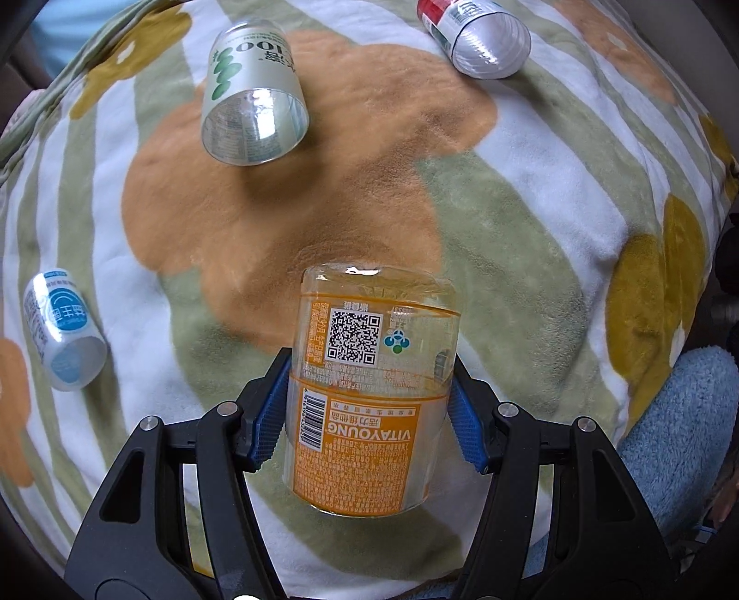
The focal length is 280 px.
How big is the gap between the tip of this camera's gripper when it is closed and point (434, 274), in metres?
0.051

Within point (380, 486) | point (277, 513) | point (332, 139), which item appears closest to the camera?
point (380, 486)

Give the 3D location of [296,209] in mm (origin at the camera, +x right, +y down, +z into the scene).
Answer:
(-40, -40, 149)

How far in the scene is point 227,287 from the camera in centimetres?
13.9

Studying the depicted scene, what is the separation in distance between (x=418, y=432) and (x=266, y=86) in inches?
6.26

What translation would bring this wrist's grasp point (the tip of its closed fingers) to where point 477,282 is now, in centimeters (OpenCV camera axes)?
(5.3, -3.5, 0.2)

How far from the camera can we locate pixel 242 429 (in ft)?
0.224

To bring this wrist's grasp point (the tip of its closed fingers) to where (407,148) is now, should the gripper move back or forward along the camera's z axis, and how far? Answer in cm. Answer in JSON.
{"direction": "forward", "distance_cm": 2.1}

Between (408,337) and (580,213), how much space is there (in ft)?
0.456

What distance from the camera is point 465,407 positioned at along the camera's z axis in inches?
3.15

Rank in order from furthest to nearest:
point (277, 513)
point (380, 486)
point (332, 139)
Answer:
point (332, 139)
point (277, 513)
point (380, 486)

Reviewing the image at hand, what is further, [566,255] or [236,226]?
[236,226]

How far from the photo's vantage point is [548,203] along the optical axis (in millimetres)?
134

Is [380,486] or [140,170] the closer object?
[380,486]

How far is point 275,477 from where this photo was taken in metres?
0.118

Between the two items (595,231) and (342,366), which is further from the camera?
(595,231)

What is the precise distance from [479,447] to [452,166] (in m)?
0.140

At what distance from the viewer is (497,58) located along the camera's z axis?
13.9 cm

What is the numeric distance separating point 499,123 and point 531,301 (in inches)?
4.52

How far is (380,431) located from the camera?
0.230 ft

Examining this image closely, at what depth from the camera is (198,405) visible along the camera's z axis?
0.124 m

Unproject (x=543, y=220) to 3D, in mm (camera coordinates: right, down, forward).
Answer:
(96, -34, 132)

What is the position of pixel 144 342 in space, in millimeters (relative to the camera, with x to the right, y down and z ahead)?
(-137, 37, 132)

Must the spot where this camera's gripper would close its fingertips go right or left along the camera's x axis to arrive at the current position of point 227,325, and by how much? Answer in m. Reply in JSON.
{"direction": "left", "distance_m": 0.074}

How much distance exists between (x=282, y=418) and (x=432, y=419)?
0.167ft

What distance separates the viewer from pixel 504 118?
150mm
